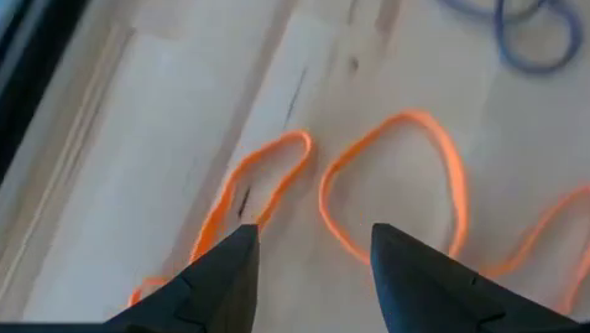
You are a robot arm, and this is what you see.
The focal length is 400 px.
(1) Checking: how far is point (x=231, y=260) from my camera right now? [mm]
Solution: 80 mm
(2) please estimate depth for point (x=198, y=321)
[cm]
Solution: 5.7 cm
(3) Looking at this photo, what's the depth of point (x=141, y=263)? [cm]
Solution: 15.8 cm
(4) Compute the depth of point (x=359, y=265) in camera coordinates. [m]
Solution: 0.149 m
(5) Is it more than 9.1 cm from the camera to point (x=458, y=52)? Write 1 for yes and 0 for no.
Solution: 1
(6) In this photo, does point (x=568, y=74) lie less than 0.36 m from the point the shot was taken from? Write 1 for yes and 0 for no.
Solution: 1
